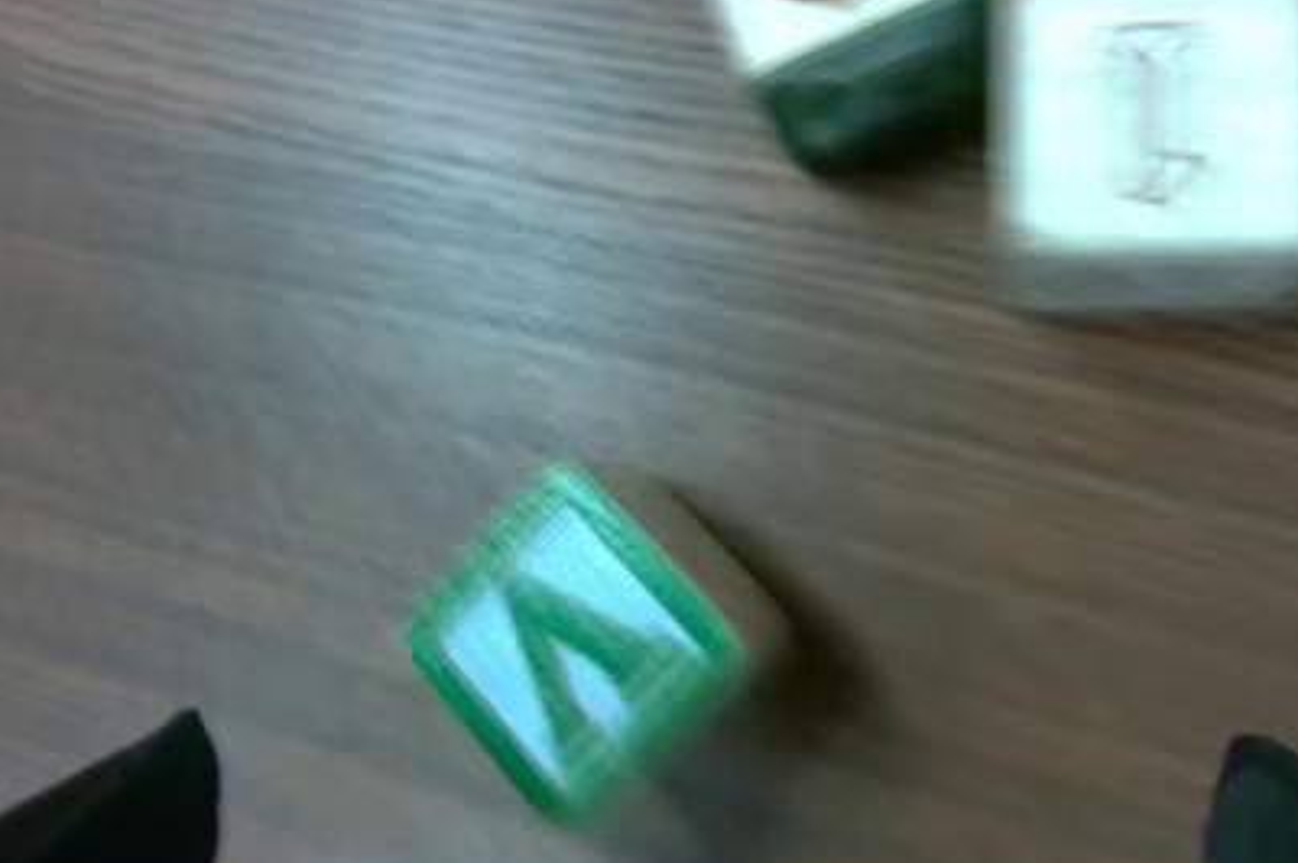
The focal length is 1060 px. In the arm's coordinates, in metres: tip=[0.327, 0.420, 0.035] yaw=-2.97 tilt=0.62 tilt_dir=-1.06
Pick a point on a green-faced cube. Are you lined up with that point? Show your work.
Green-faced cube: at (579, 627)
Spot straight below the gripper: (794, 717)
Gap right in the image ~ -0.019 m
Gap up in the image ~ 0.012 m
Image right, in the arm's axes = (cos(yaw), sin(yaw)) = (cos(-2.97), sin(-2.97)) = (-0.985, -0.171)
Image up, in the arm's axes = (-sin(yaw), cos(yaw)) = (0.171, -0.985)
Move = gap right * image right + gap up * image up = -0.019 * (-0.985, -0.171) + 0.012 * (0.171, -0.985) = (0.021, -0.009) m
Target = tip + move = (0.327, 0.420) + (0.021, -0.009) = (0.348, 0.411) m
Length of the move = sqrt(0.021**2 + (-0.009)**2) = 0.023 m
Lined up (within 0.02 m)? 0.023 >= 0.02, so no
